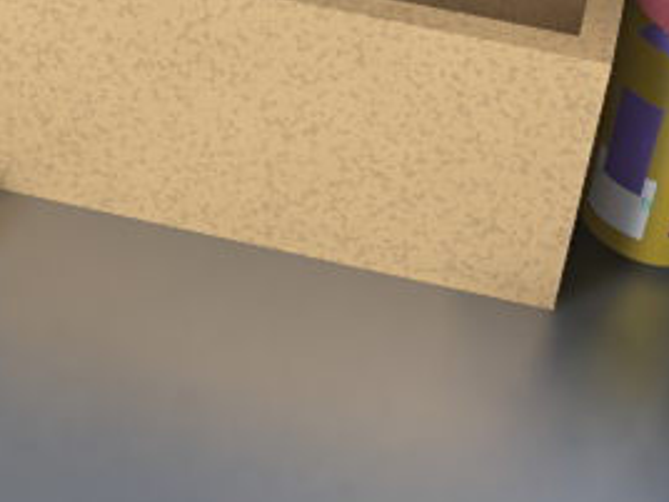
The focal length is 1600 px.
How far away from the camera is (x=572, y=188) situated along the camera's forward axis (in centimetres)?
59.1

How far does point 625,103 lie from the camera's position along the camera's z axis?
613 millimetres

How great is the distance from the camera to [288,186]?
0.623 m

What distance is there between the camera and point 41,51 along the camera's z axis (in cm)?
60.7

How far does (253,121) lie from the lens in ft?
1.986

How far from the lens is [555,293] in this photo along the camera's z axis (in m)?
0.627

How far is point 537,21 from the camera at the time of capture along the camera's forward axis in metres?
0.771
